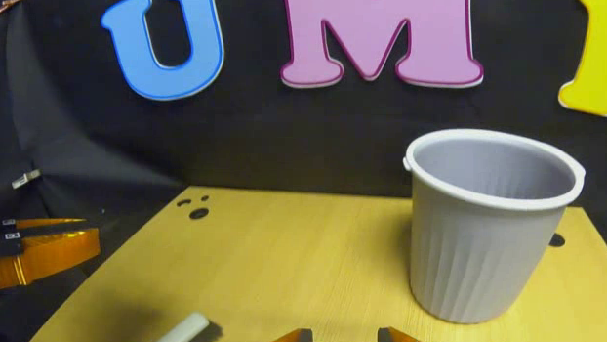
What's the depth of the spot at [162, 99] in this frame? 0.685 meters or so.
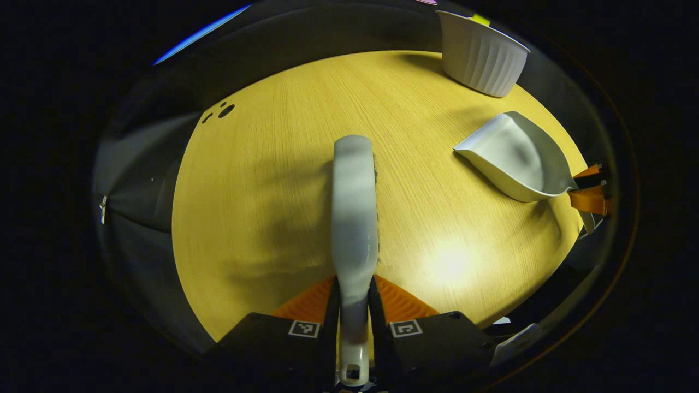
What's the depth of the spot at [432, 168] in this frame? 0.190 meters or so.
